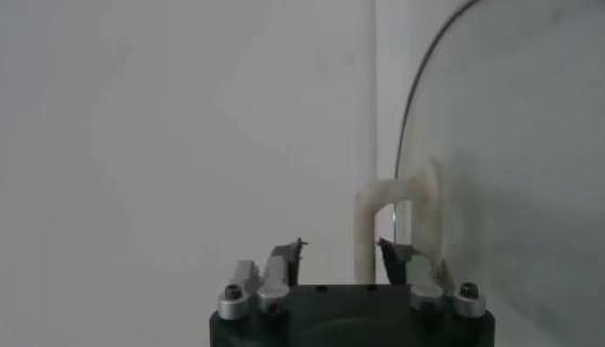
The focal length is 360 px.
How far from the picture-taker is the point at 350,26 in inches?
16.57

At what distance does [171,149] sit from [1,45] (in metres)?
0.197

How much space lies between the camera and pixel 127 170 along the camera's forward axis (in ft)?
1.313

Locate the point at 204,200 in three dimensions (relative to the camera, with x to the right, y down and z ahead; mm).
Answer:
(-110, 30, 412)

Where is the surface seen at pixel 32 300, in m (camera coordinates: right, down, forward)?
(-0.287, 0.136, 0.394)

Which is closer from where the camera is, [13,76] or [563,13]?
[563,13]

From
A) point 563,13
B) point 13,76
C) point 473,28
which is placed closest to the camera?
point 563,13

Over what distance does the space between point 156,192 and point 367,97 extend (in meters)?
0.265

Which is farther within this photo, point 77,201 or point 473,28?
point 77,201

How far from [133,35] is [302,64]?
0.616 feet

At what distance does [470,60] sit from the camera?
0.673 ft

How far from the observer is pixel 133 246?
1.325 ft

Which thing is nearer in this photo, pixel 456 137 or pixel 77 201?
pixel 456 137

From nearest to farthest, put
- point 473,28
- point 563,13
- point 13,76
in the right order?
point 563,13, point 473,28, point 13,76

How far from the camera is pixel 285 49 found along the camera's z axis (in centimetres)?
41.5

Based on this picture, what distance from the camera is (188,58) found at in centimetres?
40.4

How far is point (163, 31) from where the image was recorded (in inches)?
15.79

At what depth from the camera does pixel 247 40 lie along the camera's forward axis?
411 mm

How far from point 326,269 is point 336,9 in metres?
0.310

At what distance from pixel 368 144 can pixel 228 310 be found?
0.318 meters

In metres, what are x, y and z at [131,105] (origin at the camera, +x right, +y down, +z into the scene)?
(-0.186, -0.074, 0.399)

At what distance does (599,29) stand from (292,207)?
339 millimetres

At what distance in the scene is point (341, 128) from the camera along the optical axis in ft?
1.395
